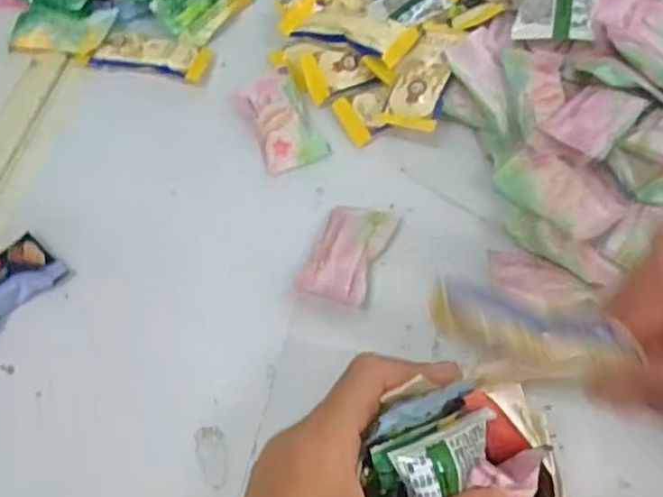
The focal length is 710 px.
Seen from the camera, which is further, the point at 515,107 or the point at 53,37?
the point at 53,37

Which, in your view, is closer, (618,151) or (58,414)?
(58,414)

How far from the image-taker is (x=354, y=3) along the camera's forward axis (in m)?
0.47

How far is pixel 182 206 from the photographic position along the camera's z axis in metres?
0.41

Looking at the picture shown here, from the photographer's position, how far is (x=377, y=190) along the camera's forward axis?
411 millimetres

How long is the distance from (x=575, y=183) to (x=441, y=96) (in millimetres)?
90

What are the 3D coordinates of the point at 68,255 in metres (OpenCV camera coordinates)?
(-0.143, 0.004, 0.385)

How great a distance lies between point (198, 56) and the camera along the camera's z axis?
0.46 meters

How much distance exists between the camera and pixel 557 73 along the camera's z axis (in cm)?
40.9

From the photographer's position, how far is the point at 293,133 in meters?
0.42

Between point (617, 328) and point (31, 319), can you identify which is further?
point (31, 319)

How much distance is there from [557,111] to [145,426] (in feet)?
0.90

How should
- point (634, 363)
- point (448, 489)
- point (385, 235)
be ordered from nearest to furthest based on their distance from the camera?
point (634, 363) < point (448, 489) < point (385, 235)

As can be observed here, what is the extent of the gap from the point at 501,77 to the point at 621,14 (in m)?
0.09

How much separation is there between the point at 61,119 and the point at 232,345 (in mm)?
194

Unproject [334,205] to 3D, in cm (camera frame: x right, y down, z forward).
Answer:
(0.1, -2.5, 40.9)

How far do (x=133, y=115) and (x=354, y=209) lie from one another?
0.16 meters

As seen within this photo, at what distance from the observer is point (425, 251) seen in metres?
0.39

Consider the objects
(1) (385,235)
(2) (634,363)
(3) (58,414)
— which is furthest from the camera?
(1) (385,235)

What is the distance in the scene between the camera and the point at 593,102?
0.40m

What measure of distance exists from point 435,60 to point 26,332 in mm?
269

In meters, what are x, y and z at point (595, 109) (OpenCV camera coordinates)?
(0.146, -0.076, 0.399)

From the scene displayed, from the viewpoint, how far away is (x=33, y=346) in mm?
359
